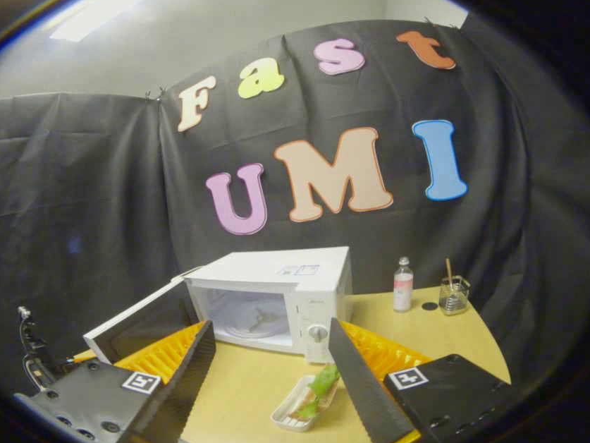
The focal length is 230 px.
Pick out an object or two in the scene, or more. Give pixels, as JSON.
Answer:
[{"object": "white tray", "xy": [290, 415]}, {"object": "microwave oven", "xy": [276, 293]}, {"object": "sandwich", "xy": [320, 386]}, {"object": "table", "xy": [242, 401]}]

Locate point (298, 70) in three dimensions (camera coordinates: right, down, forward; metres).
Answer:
(0.037, -0.711, 0.741)

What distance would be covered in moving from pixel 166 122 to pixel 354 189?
3.575 feet

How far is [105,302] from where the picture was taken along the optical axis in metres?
0.764

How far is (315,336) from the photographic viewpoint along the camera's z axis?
42.1 centimetres

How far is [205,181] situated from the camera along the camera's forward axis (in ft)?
3.174

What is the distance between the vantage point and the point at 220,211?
0.959 m

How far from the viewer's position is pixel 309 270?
524mm

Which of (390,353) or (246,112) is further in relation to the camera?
(246,112)

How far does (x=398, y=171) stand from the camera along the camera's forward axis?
2.281 ft

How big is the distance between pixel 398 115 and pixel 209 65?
1.005 meters

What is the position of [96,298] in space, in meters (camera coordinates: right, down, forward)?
(-0.960, 0.427, 0.726)

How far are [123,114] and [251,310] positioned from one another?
1.336 meters

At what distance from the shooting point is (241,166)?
2.924ft

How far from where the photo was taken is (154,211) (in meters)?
1.027

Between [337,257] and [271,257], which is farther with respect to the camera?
[271,257]

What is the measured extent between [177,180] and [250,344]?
0.928m

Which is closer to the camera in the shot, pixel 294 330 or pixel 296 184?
pixel 294 330
